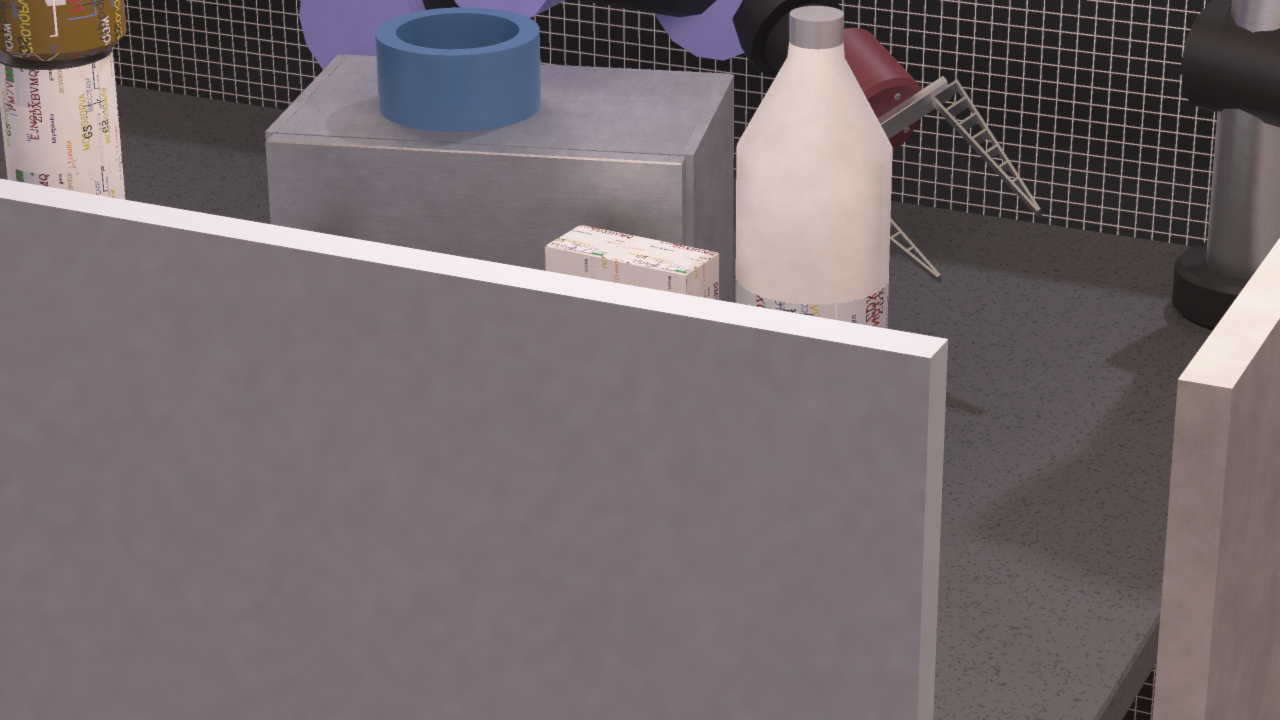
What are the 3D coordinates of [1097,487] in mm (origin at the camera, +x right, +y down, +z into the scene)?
(279, 78, 1719)

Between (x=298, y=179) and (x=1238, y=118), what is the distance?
64.1cm

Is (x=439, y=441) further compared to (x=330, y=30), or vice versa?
(x=330, y=30)

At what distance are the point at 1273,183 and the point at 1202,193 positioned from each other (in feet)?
0.956

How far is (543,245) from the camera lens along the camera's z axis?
168.6 centimetres

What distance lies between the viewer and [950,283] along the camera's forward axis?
2.024 m

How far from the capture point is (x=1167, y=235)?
222.2 centimetres

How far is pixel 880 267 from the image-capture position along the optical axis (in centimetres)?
159.7

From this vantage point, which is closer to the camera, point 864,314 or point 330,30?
point 864,314

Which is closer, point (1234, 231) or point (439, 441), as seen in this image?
point (439, 441)

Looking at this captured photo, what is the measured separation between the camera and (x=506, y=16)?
175.9cm

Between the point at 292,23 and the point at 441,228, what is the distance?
861mm

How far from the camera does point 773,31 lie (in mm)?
1935

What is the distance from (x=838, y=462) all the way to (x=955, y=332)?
0.851 metres

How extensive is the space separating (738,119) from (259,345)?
118.4 centimetres

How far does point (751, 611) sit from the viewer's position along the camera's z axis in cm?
114.8

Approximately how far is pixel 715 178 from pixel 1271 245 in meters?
0.422

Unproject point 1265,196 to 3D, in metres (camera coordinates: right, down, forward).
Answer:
(0.423, -0.111, 1.910)

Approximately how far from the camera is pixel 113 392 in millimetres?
1252

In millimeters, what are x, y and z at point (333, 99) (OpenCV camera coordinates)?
(-191, -163, 1763)

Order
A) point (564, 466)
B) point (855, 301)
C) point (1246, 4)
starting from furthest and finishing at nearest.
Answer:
point (1246, 4) > point (855, 301) > point (564, 466)

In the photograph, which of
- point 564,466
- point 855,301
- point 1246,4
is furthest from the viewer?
point 1246,4

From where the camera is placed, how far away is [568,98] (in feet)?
5.779
